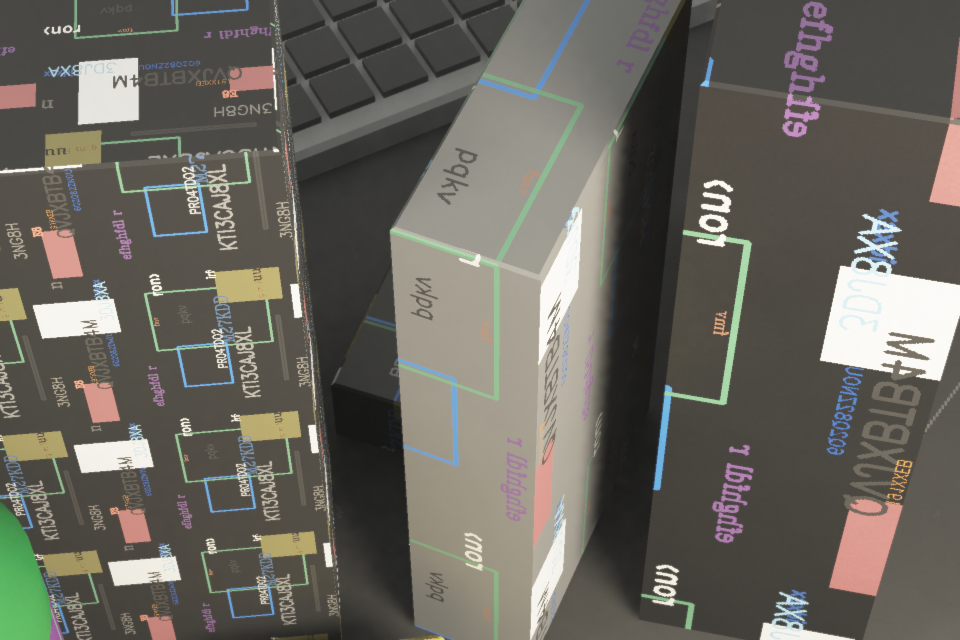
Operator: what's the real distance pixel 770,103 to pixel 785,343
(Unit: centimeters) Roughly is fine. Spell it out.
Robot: eight centimetres
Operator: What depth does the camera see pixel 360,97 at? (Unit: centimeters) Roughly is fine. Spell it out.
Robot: sixty-eight centimetres
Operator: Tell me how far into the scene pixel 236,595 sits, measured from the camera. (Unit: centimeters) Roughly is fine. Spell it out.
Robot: fifty-five centimetres
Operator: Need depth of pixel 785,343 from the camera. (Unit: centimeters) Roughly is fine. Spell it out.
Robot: forty-seven centimetres
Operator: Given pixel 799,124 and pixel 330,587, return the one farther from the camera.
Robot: pixel 330,587
